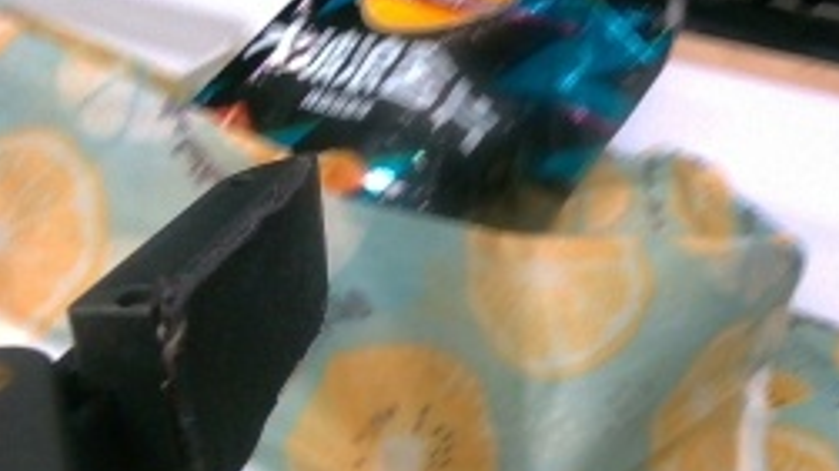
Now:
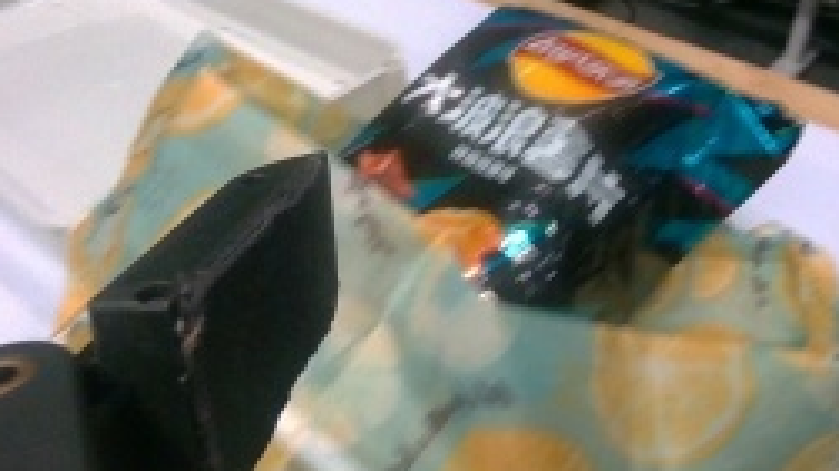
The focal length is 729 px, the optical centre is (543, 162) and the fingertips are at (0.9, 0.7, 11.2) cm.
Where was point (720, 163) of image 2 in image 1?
[597, 82]
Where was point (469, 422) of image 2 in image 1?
[327, 349]
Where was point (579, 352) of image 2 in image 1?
[450, 254]
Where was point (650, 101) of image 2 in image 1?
[514, 21]
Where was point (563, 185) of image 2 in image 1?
[428, 112]
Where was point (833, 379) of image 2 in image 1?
[735, 260]
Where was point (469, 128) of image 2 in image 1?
[321, 72]
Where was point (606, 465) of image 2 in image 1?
[497, 380]
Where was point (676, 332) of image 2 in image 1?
[564, 234]
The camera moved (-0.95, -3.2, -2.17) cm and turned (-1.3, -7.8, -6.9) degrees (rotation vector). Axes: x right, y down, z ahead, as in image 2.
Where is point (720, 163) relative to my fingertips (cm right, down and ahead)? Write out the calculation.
Same point in image 1: (597, 82)
Lens distortion: small
With the camera's turn undone = (597, 82) rotated by (1.3, 7.8, 6.9) degrees = (709, 77)
Disparity in y = 77 − 163 = -86 px
Pixels from centre = 77 − 162 = -85 px
Depth = (focal length × move down − pixels from centre × move ahead) ÷ disparity = (729 × (-3.2) − (-85) × (-2.17)) ÷ (-86) = (-2332.8 − 184.45) ÷ (-86) = -2517.25 ÷ (-86) = 29.3 cm
Right of the camera = (x − centre x) × depth ÷ focal length = (720 − 543) × 29.3 ÷ 729 = 7.1 cm
Down from the camera = (y − centre y) × depth ÷ focal length = (163 − 162) × 29.3 ÷ 729 = 0.0 cm
From the fingertips = (right, down, depth) − fingertips = (7.1, 0.0, 29.3) − (0.9, 0.7, 11.2) = (6.2, -0.7, 18.1) cm
Is that point where the fingertips would close? no
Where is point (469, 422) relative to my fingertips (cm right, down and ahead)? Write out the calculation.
Same point in image 1: (327, 349)
Lens distortion: small
With the camera's turn undone = (327, 349) rotated by (1.3, 7.8, 6.9) degrees = (413, 305)
Disparity in y = 305 − 422 = -117 px
Pixels from centre = 305 − 162 = 143 px
Depth = (focal length × move down − pixels from centre × move ahead) ÷ disparity = (729 × (-3.2) − 143 × (-2.17)) ÷ (-117) = (-2332.8 − (-310.31)) ÷ (-117) = -2022.49 ÷ (-117) = 17.3 cm
Right of the camera = (x − centre x) × depth ÷ focal length = (469 − 543) × 17.3 ÷ 729 = -1.8 cm
Down from the camera = (y − centre y) × depth ÷ focal length = (422 − 162) × 17.3 ÷ 729 = 6.2 cm
From the fingertips = (right, down, depth) − fingertips = (-1.8, 6.2, 17.3) − (0.9, 0.7, 11.2) = (-2.7, 5.5, 6.1) cm
Is that point where the fingertips would close? no
